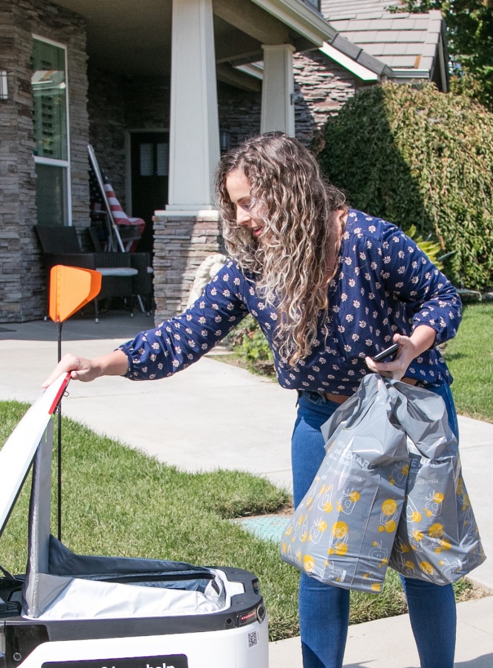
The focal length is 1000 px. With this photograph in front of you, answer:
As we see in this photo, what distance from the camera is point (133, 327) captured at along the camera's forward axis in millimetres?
10649

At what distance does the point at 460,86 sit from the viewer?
22319mm

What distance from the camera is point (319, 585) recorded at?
8.83 ft

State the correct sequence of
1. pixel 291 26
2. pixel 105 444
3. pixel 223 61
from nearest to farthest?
pixel 105 444 < pixel 291 26 < pixel 223 61

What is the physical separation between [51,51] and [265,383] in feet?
18.3

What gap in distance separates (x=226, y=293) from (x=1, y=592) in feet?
3.33

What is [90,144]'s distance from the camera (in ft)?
46.7

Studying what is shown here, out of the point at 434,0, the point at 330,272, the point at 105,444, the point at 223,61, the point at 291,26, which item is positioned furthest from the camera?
the point at 434,0

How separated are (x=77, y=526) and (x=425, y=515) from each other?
216 cm

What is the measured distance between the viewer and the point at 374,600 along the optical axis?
377 cm

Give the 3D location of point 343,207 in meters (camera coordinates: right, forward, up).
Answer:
(0.26, 2.70, 0.34)

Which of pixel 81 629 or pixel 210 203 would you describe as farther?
pixel 210 203

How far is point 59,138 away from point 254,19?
2649 mm

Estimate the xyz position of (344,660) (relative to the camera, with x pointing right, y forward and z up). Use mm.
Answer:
(328, 3303, -1099)

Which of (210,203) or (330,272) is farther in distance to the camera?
(210,203)

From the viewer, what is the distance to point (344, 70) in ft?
56.8

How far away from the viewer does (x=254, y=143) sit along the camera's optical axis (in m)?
2.64

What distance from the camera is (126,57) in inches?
555

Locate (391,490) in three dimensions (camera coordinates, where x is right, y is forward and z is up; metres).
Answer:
(0.36, 2.46, -0.39)

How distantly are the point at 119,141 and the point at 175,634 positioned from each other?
13.9 metres

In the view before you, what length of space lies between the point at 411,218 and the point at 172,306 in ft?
15.1

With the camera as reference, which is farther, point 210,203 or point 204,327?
point 210,203

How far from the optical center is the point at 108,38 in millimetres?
12865
